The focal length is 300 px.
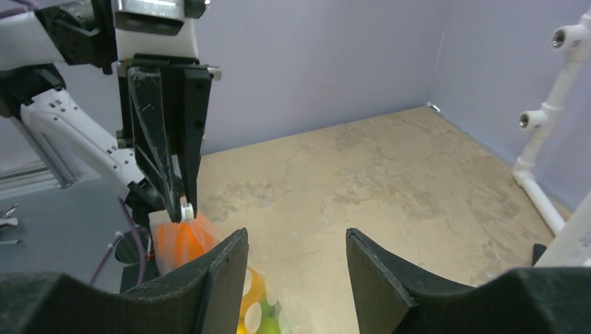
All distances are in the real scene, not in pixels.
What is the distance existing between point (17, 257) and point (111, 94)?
0.378m

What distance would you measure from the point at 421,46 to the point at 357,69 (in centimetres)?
19.5

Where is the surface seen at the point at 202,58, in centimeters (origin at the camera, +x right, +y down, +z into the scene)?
(-22.7, -25.9, 69.3)

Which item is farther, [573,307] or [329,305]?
[329,305]

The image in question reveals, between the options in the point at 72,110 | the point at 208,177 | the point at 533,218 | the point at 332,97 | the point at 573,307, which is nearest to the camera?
the point at 573,307

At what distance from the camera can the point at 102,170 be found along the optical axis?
0.484 metres

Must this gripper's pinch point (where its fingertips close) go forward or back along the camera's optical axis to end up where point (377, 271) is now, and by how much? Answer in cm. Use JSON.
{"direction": "back", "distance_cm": 5.7}

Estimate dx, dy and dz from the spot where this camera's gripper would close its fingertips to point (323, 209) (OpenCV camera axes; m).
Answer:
(0.049, 0.053, 0.482)

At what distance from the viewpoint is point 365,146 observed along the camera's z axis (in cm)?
78.6

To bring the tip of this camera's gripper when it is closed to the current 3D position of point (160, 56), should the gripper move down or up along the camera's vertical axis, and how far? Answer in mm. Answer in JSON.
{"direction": "up", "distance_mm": 114}

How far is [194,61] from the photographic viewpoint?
249mm

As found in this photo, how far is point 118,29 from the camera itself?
0.660 feet

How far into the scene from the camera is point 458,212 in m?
0.596

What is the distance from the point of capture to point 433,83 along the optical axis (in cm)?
92.5

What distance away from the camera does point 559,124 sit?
23.14 inches

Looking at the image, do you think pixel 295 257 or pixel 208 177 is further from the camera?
pixel 208 177

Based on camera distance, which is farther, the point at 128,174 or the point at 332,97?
the point at 332,97

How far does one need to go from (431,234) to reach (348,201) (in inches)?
6.80

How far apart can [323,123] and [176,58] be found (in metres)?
0.686

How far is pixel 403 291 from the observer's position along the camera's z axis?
70mm

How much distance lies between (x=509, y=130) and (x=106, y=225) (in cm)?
92.3

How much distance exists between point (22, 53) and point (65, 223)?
407 millimetres

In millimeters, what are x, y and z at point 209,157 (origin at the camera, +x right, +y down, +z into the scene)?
(-242, -36, 800)

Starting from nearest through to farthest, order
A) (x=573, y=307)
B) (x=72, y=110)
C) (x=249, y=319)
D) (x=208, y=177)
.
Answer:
(x=573, y=307)
(x=249, y=319)
(x=72, y=110)
(x=208, y=177)

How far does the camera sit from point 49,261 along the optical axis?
564 millimetres

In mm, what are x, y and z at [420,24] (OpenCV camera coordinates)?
(318, -392, 800)

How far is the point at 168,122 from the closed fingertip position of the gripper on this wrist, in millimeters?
162
